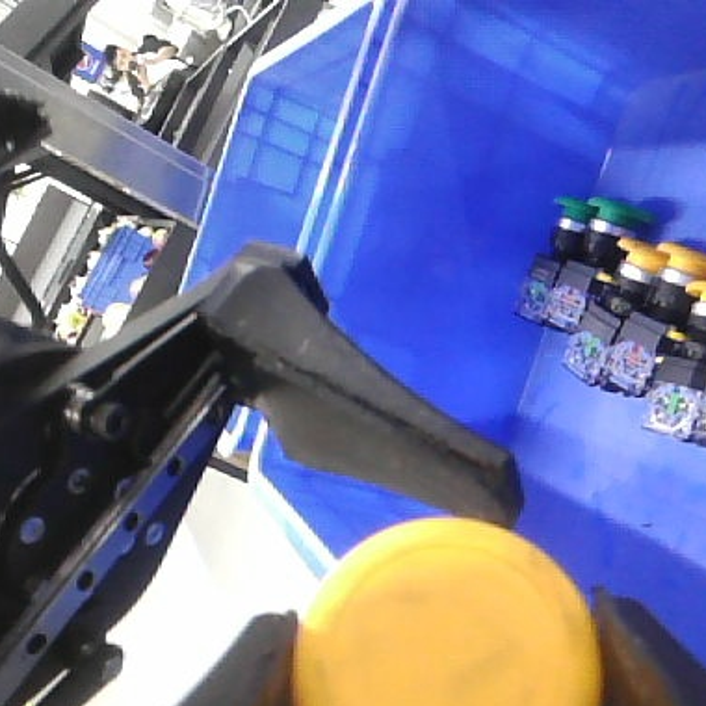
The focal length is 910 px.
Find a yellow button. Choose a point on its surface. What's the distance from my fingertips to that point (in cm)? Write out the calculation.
Where the fingertips would meet: at (447, 674), depth ~ 11.7 cm
Yellow button: at (448, 654), depth ~ 10.2 cm
Forward = object depth - fingertip depth = 10.2 - 11.7 = -1.5 cm
Right of the fingertips ~ 0.0 cm
Down from the fingertips ~ -0.6 cm
Total distance = sqrt(forward**2 + right**2 + down**2) = sqrt((-1.5)**2 + 0.0**2 + (-0.6)**2) = 1.6 cm
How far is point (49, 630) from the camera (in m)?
0.190
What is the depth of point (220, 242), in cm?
81.0
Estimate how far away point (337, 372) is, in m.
0.201
